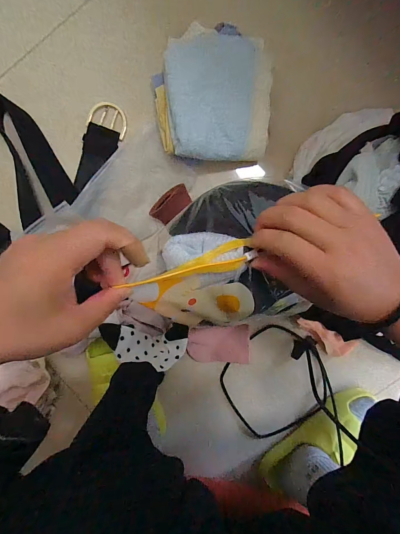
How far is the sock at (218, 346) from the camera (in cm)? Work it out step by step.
Opposite edges: (187, 343), (249, 344)
Real size ≈ 10.8 cm
Size in the image = √((249 − 187)² + (344 − 343)²) = 62 px
Focal length ≈ 280 px
Distance from the camera = focal length × real size / size in the image = 280 × 10.8 / 62 = 48.8 cm
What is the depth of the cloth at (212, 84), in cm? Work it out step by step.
Opposite edges: (214, 28), (214, 161)
Real size ≈ 19.5 cm
Size in the image = 161 − 28 = 133 px
Distance from the camera = focal length × real size / size in the image = 280 × 19.5 / 133 = 41.1 cm
